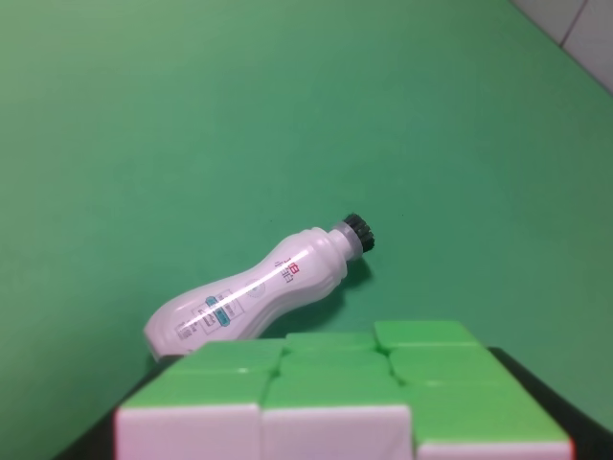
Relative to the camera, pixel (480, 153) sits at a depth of 0.444 meters.
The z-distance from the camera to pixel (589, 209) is 0.428 meters.
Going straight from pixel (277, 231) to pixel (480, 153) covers 0.173 meters.
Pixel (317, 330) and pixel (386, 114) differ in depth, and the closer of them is pixel (317, 330).
